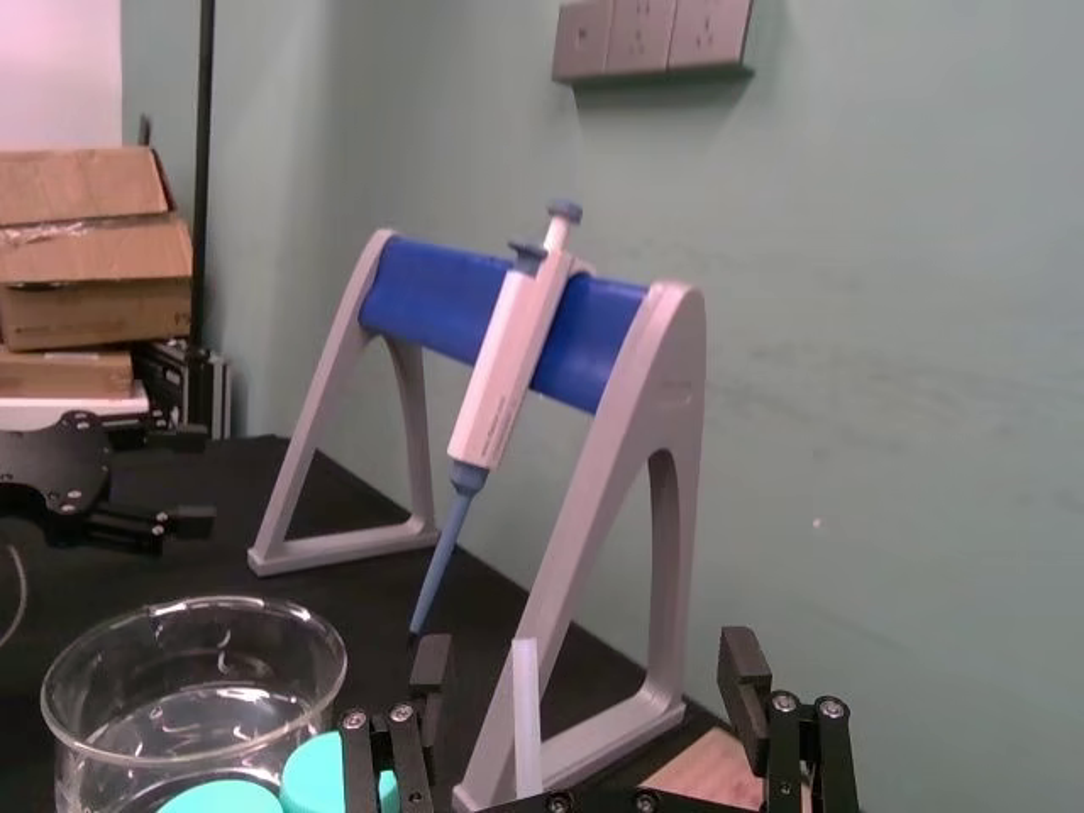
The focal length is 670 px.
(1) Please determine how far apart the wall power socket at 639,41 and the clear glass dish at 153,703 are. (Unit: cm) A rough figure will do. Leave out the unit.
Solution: 75
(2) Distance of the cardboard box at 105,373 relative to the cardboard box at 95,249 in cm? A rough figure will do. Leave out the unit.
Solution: 29
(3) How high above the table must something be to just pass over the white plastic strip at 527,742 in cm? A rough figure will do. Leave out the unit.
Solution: 18
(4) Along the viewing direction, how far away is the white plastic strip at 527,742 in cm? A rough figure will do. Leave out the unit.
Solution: 17
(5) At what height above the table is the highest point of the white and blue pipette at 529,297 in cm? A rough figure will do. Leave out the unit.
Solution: 27
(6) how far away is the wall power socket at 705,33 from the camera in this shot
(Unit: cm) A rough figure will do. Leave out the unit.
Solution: 68
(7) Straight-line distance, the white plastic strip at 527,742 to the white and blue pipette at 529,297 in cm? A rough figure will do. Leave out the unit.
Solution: 22
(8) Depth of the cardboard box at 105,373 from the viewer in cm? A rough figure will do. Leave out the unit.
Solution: 156
